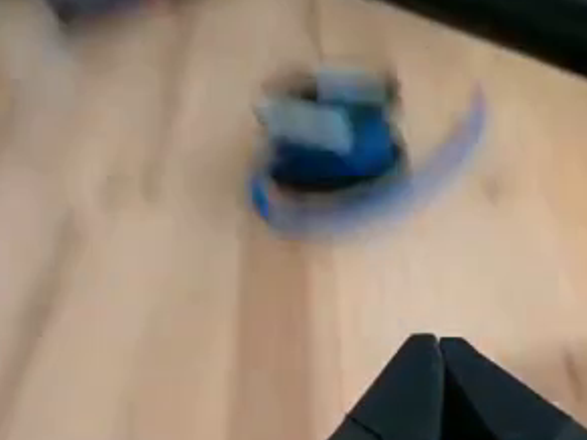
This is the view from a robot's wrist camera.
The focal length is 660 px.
[request] Does pixel (9,340) lie beyond 36 centimetres of the camera? Reply YES or NO.
[reply] NO
[request] Quick one: depth of pixel (533,214), in cm? Round it. Just the number.
[reply] 27
[request] which of pixel (208,118) and pixel (577,120) does the camera see from farther away
[reply] pixel (208,118)
[request] What's the length of the vector from pixel (208,118) to pixel (533,214), in cm? Round it. Just the number.
[reply] 20
